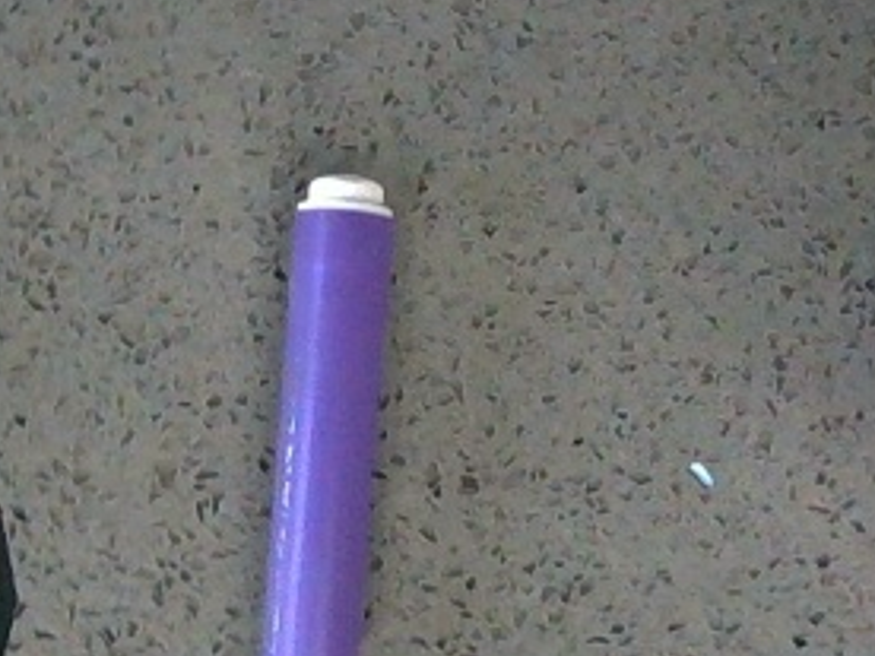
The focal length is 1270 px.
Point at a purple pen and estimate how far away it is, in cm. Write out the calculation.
Position in the image: (343, 239)
Edges: (266, 605), (364, 613)
Span in the image = √((364 − 266)² + (613 − 605)²) = 98 px
Real span ≈ 1.6 cm
Distance = focal length × real span / span in the image = 1270 × 1.6 / 98 = 20.7 cm
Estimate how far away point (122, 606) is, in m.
0.207
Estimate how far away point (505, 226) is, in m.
0.216
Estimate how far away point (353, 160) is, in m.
0.214
